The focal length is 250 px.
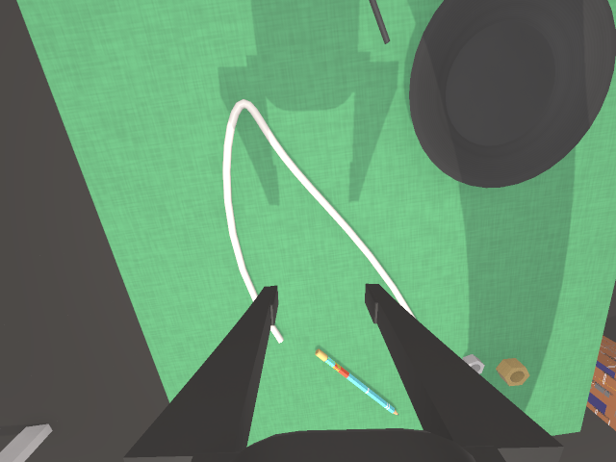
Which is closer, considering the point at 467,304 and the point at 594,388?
the point at 467,304

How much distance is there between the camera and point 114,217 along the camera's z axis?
22.7cm

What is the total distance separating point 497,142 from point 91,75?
0.343 m

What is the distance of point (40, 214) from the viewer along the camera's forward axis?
34.76 inches

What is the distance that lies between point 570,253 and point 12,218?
146.9 cm

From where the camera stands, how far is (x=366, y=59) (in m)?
0.201

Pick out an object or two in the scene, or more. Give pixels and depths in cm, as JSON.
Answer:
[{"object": "pencil", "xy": [354, 381], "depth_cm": 28.2}, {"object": "plate", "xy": [509, 85], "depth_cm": 20.7}, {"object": "nut", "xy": [474, 363], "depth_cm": 27.8}]

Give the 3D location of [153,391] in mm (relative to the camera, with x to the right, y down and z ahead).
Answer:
(-697, 723, 1116)

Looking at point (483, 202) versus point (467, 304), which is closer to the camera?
point (483, 202)

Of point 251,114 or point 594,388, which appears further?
point 594,388

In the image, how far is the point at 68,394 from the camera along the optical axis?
110.1 centimetres

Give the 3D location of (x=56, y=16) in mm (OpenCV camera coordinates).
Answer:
(-188, -160, 185)

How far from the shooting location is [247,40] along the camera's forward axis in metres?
0.194

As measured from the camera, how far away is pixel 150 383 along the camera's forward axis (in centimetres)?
110.4

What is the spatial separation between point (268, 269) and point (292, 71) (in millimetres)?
177

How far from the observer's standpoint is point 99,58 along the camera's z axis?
0.193 m

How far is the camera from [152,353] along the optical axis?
269 mm

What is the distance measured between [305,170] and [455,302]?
0.700 ft
